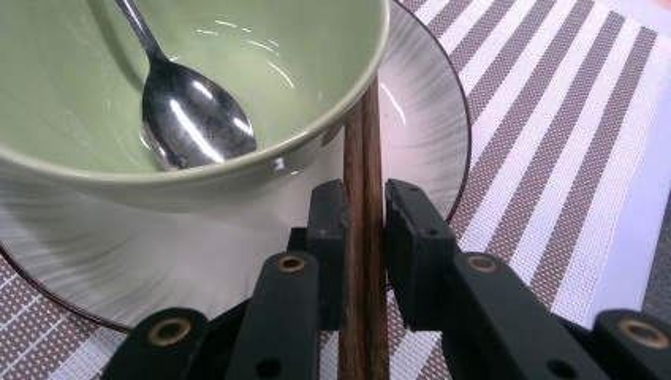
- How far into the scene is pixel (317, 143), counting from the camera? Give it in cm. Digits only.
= 8.9
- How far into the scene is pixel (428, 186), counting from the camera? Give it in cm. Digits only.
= 14.0
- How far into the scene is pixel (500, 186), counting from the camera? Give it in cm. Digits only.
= 16.7
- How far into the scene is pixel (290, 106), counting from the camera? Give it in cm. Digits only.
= 15.4
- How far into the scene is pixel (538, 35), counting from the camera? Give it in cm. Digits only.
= 21.9
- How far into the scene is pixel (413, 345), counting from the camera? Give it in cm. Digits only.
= 13.1
